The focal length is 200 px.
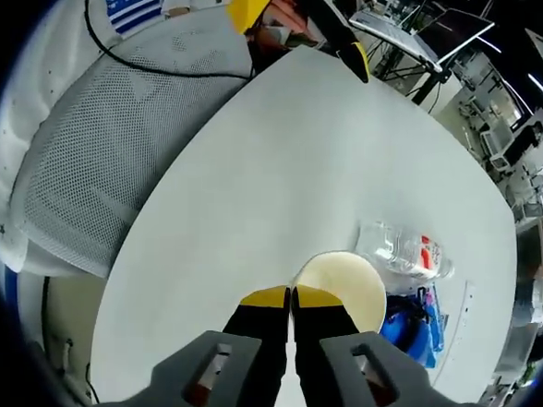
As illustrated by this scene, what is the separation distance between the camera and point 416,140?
0.33 meters

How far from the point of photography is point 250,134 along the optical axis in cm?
26.7

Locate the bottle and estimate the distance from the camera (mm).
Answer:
(402, 250), 182 mm

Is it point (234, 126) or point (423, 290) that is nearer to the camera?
point (423, 290)

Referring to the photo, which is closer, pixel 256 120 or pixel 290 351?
pixel 290 351

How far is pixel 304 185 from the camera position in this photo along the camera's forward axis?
0.25 meters

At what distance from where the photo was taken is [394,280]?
0.20 m

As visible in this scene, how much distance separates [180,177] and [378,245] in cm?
25.4

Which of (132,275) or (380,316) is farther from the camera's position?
(132,275)

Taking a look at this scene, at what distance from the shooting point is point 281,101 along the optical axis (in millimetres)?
301

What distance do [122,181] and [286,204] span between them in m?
0.22

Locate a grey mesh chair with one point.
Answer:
(101, 140)

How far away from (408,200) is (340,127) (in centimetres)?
16.9

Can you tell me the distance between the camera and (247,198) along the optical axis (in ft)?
0.76

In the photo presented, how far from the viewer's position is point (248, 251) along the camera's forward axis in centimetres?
20.9

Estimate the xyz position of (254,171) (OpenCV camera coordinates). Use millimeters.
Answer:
(-22, -41, 246)

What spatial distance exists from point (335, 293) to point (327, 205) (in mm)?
143

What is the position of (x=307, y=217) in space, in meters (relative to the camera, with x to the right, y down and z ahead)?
(0.044, 0.017, 0.232)

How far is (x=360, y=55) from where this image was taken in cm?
16.3
